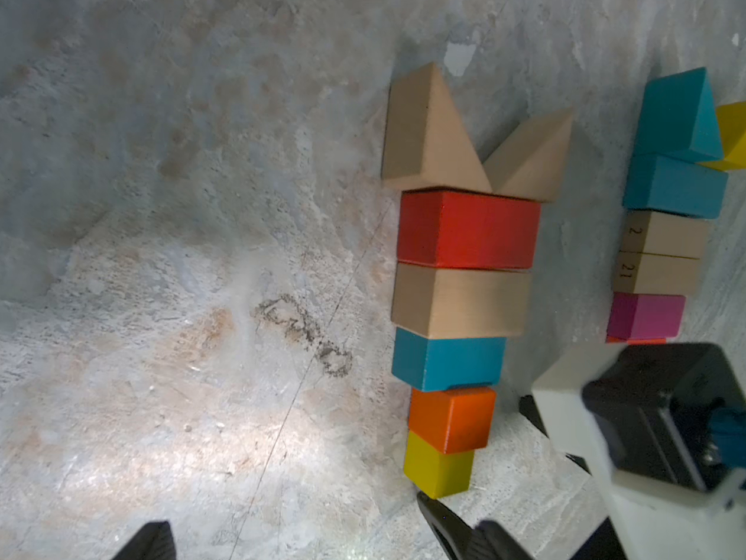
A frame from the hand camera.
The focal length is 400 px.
| camera-to-orange cube located at [453, 416] distance (centimeters) | 18.9 |
